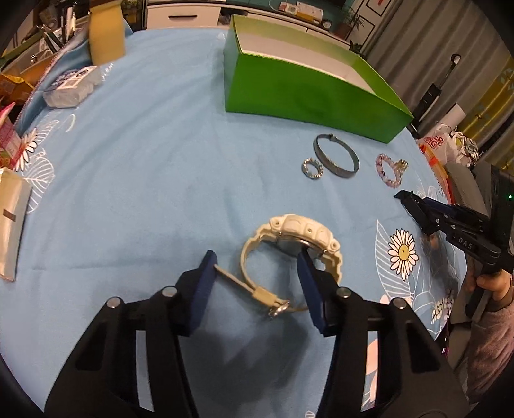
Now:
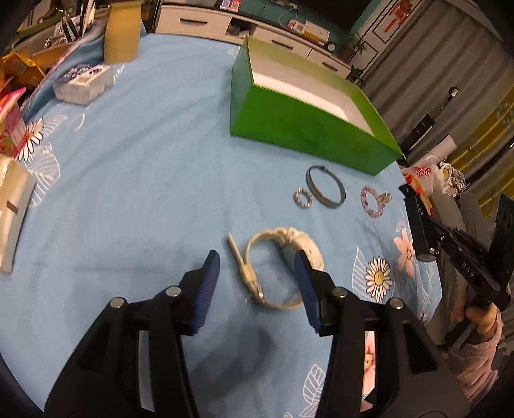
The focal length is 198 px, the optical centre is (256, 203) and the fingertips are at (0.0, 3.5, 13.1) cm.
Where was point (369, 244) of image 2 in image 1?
[390, 216]
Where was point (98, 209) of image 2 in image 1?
[93, 204]
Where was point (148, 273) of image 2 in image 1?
[147, 266]
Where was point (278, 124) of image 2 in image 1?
[276, 93]
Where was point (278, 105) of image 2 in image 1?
[272, 72]
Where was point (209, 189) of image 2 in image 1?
[206, 167]
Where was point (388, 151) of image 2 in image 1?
[398, 115]
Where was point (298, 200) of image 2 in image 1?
[307, 171]
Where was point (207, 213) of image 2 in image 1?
[206, 193]
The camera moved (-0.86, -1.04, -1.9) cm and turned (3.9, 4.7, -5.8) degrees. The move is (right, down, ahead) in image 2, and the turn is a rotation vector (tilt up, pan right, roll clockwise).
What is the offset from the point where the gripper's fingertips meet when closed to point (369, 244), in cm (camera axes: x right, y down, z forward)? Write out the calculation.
Same point in image 1: (390, 216)
Lens distortion: too large to triangulate
Depth by eye ~ 22.8 cm
Right of the camera ~ 15.0 cm
Down from the camera ~ 5.5 cm
From the fingertips = (right, down, depth) - fingertips = (15.0, 5.5, 22.8) - (0.0, 3.5, 13.1) = (15.0, 2.0, 9.7) cm
Is that point where the fingertips would close? no
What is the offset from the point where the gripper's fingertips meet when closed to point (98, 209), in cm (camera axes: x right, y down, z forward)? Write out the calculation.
Same point in image 1: (93, 204)
Lens distortion: too large to triangulate
Depth by eye ~ 12.2 cm
Right of the camera ~ -12.9 cm
Down from the camera ~ 0.5 cm
From the fingertips = (right, down, depth) - fingertips = (-12.9, 0.5, 12.2) - (0.0, 3.5, 13.1) = (-12.9, -3.0, -0.9) cm
Is that point where the fingertips would close? no
